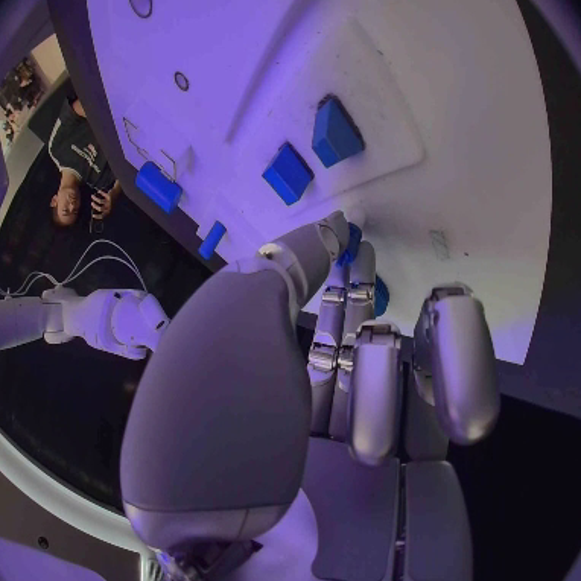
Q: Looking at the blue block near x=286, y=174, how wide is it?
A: 0.8 inches
